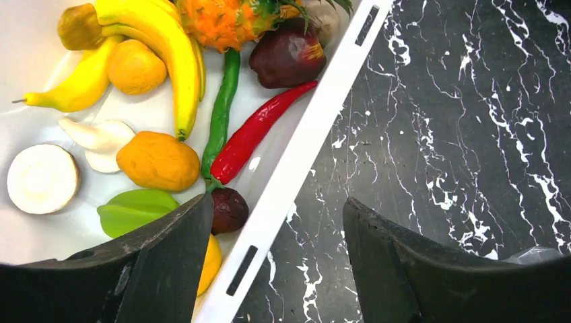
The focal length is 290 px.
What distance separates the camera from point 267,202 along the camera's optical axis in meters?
0.18

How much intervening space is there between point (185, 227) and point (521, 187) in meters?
0.38

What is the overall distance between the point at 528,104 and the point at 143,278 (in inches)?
17.21

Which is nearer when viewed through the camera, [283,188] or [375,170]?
[283,188]

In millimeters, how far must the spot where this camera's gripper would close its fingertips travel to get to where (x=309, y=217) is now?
194

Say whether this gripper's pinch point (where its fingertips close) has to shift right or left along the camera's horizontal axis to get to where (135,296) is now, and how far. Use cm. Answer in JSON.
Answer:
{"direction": "left", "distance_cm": 3.4}

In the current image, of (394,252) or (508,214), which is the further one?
(508,214)

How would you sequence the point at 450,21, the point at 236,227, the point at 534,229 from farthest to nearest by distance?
the point at 450,21
the point at 534,229
the point at 236,227

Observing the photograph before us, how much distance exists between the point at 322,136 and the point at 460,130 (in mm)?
245

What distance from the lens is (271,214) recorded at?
184 millimetres

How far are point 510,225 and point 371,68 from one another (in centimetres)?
24.0

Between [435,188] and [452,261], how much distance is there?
0.983 ft

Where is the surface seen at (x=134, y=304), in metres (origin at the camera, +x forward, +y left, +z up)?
(0.071, 0.036, -0.034)

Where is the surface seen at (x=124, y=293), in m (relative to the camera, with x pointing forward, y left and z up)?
(0.066, 0.036, -0.030)

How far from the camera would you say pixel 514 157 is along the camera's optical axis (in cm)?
33.5

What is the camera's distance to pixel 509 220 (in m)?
0.33

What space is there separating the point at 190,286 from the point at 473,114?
36.5 cm

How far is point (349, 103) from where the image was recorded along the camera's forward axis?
0.35m

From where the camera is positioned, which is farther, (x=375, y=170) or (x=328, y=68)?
(x=375, y=170)

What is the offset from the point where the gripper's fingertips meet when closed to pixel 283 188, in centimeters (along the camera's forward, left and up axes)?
(3.3, -0.4, 0.4)

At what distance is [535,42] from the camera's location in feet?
1.16

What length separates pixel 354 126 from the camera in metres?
0.34

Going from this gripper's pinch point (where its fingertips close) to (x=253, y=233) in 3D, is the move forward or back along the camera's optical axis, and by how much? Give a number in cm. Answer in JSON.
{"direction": "forward", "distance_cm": 3.4}

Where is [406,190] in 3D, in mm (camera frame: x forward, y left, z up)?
(332, -144, -30)

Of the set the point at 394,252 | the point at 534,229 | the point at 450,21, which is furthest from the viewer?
the point at 450,21

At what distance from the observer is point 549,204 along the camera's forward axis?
0.33 m

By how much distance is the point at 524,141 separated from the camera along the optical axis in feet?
1.10
